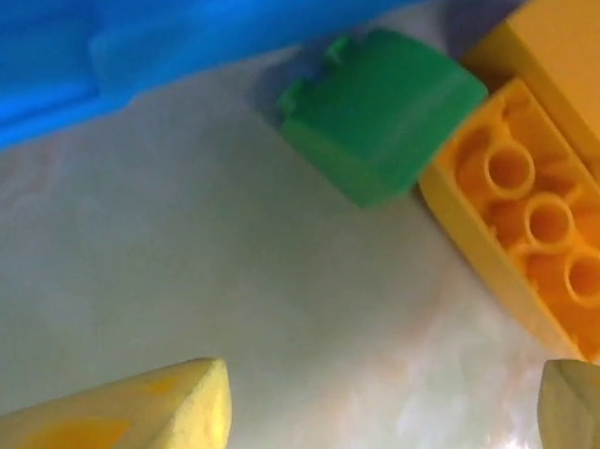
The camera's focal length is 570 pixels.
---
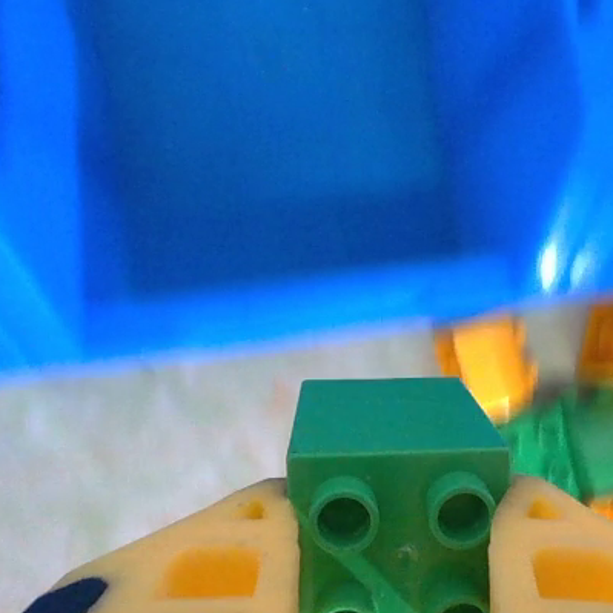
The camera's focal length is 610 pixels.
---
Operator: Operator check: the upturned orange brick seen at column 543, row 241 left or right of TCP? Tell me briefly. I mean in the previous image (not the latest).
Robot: Right, judging by the image.
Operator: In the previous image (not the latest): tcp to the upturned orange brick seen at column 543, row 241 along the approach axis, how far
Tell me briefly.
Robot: 4.2cm along the approach axis.
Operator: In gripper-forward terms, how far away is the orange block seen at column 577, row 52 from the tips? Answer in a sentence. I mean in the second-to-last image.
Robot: I'd say 6.0cm.
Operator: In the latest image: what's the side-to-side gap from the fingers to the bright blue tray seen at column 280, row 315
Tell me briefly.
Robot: Close to 3.4cm left.
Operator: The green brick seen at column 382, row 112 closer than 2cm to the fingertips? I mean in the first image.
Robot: no
